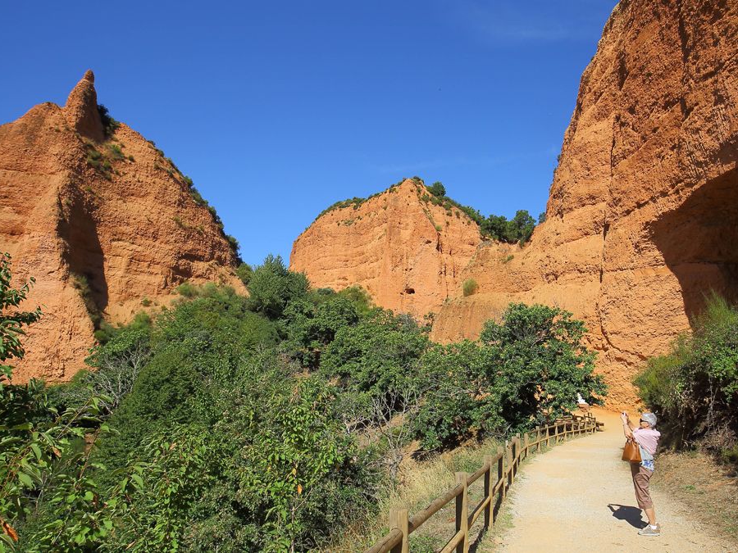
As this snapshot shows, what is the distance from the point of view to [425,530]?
281 inches

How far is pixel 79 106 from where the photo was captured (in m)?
41.1

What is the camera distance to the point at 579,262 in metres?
25.7

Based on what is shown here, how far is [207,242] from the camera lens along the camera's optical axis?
48258 millimetres

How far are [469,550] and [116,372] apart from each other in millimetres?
24902

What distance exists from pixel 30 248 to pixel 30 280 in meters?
34.2

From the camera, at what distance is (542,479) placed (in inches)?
402

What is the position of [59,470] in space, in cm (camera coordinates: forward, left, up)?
(691, 388, -245)

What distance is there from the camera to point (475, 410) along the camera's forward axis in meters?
15.9

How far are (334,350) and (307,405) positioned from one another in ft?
54.6

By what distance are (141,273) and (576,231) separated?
32.2 m

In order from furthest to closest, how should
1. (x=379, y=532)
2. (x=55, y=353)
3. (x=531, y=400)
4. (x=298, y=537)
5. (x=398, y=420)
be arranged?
(x=55, y=353) → (x=398, y=420) → (x=531, y=400) → (x=298, y=537) → (x=379, y=532)

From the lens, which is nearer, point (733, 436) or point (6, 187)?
point (733, 436)

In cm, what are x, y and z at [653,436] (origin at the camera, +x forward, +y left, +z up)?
(703, -399, -225)

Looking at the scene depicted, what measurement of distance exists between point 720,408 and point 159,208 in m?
43.3

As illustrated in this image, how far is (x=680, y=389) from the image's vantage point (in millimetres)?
10627

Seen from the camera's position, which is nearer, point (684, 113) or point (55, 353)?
point (684, 113)

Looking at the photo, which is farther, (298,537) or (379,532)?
(298,537)

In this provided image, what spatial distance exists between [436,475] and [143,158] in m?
42.7

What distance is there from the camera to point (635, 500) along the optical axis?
840cm

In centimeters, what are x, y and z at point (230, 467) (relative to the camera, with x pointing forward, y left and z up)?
(906, 233, -324)

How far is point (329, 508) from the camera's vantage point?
9427mm

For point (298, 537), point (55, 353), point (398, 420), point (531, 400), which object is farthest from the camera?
point (55, 353)
